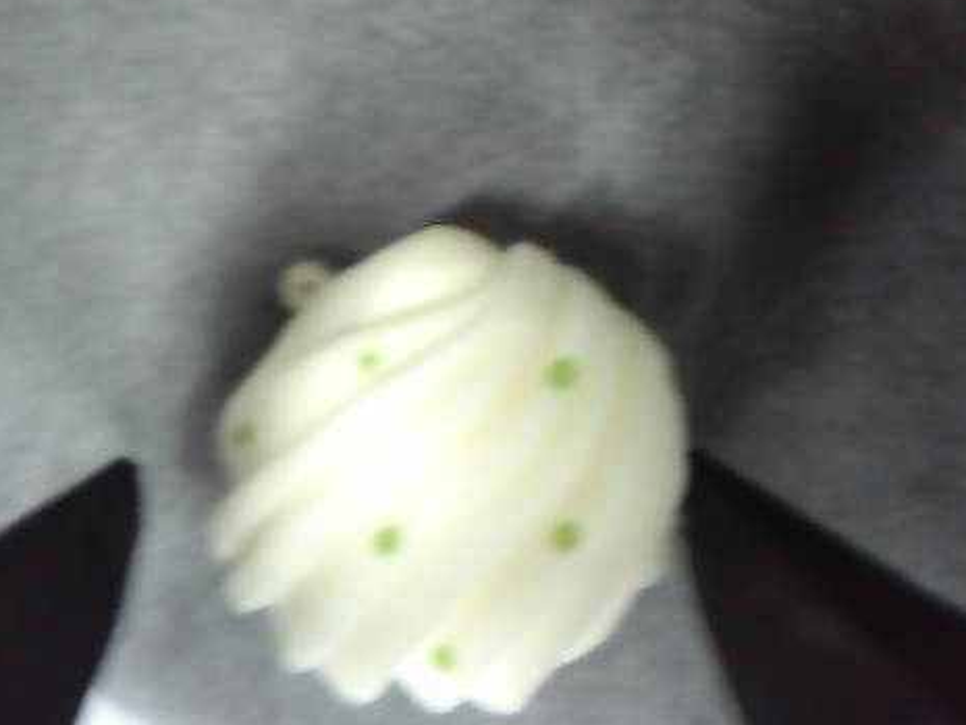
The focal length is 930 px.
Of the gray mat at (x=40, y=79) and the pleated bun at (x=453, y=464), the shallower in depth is the pleated bun.
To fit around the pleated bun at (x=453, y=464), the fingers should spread 5.5 cm.
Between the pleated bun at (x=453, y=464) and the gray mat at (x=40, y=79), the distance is 7.3 cm.
